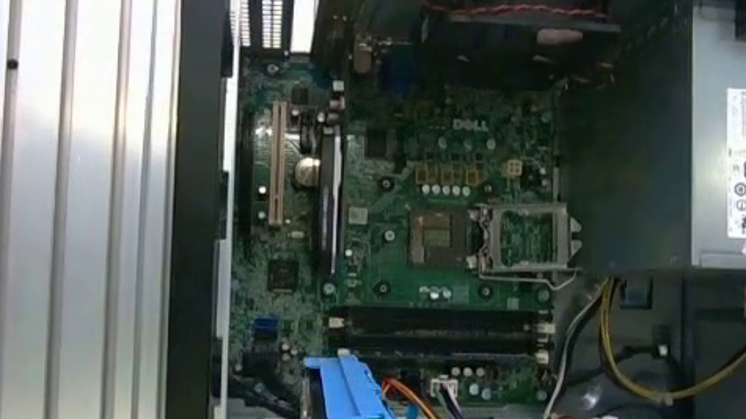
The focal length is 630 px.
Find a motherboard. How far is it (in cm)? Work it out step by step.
Location: (404, 226)
Edge pixels: (387, 374), (412, 88)
Apparent size = sqrt((412 - 387)**2 + (374 - 88)**2) = 287 px
Actual size ~ 20.7 cm
Depth = focal length * actual size / apparent size = 630 * 20.7 / 287 = 45.4 cm
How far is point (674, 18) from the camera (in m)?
0.332
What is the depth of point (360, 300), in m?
0.442
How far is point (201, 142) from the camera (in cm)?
28.2
